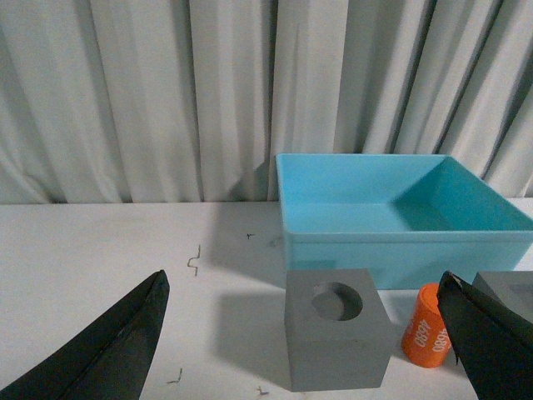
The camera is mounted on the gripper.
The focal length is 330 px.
Projected onto the approach axis, the distance from the fingertips to the square-recess cube at 513,287 comes to 16.6 cm.
The fingertips would come level with the orange cylinder after a forward move of 14.3 cm.
The remaining forward travel before the fingers are even with the round-recess cube at 337,347 is 11.3 cm.
To bring the jaws onto the round-recess cube at 337,347 vertically in the wrist view, the gripper should travel 18.5 cm down.
The side offset from the fingertips to the round-recess cube at 337,347 works out to 5.4 cm to the right.
You point straight at the square-recess cube at 513,287 after moving 23.9 cm to the right and 16.7 cm down.
